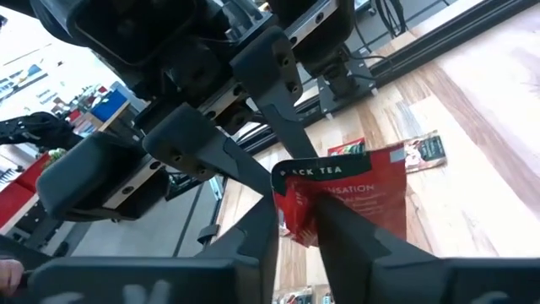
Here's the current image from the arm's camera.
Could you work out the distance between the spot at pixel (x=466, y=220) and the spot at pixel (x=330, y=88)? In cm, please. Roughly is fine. Approximately 39 cm.
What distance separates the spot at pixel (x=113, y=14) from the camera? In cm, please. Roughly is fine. Approximately 10 cm.
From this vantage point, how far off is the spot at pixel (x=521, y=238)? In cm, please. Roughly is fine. Approximately 26 cm.
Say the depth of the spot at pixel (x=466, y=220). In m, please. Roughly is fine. Approximately 0.30 m.
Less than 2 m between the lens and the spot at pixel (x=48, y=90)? No.
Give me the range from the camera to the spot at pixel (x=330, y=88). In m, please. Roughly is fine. Approximately 0.61 m.
